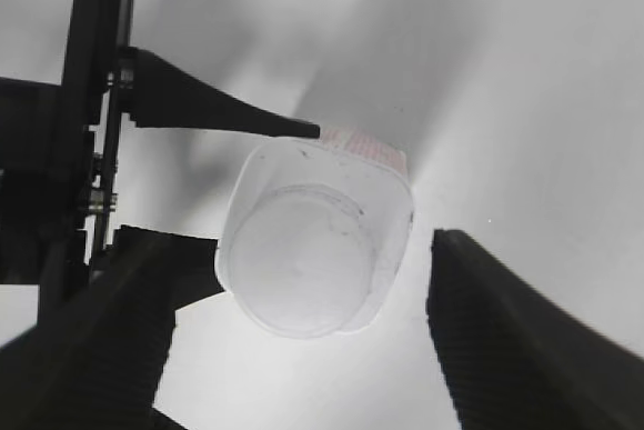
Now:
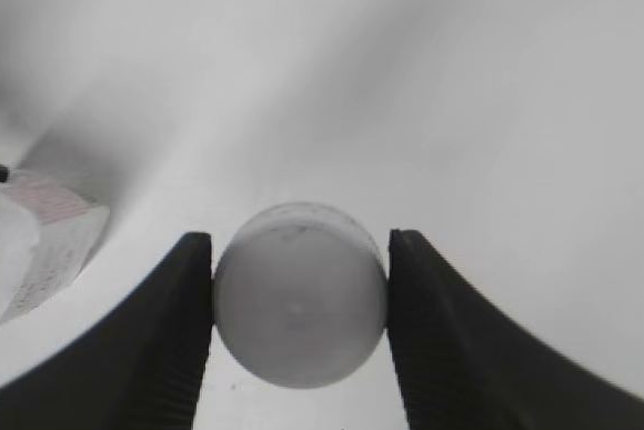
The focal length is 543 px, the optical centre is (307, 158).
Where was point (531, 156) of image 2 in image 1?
out of view
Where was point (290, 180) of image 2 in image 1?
[631, 78]
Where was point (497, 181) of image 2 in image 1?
out of view
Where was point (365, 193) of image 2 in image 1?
out of view
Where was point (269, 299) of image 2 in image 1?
out of view
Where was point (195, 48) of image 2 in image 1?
out of view
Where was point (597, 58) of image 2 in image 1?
out of view
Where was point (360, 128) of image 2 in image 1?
out of view
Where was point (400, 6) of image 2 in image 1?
out of view
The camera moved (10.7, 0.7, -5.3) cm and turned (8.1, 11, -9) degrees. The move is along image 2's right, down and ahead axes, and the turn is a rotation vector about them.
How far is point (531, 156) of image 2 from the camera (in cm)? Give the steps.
Match in image 1: out of view, so can't triangulate
Estimated depth ≈ 32.7 cm
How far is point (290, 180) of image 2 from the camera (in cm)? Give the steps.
Match in image 1: (631, 78)
Lens distortion: small
Without the rotation = (631, 78) rotated by (-8.1, -11, 9) degrees = (504, 198)
Parallax in x = 504 − 290 = 214 px
Pixels from centre = 504 − 307 = 197 px
Depth = (focal length × move right − pixels from centre × move ahead) / parallax = (543 × 10.7 − 197 × (-5.3)) / 214 = (5810.1 − (-1044.1)) / 214 = 6854.2 / 214 = 32.0 cm
